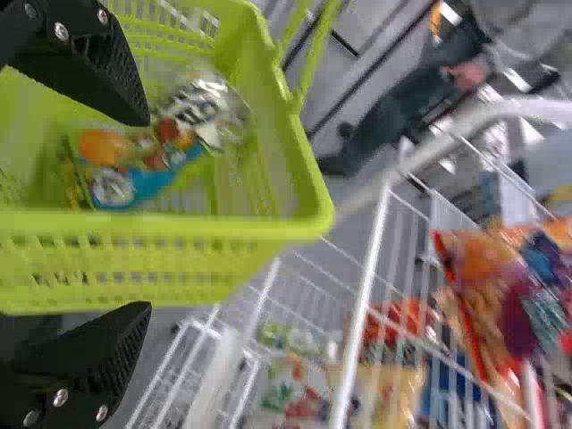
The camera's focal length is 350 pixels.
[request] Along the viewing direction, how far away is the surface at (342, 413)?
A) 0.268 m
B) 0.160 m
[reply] A
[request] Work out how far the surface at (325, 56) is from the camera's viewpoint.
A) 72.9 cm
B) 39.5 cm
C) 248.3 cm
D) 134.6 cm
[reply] C
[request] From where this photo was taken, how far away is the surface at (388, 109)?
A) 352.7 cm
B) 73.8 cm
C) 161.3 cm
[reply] C
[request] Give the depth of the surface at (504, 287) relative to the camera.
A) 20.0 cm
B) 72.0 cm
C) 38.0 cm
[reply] C
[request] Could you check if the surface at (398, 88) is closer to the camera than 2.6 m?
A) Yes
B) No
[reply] A
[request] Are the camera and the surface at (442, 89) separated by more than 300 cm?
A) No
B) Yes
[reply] A
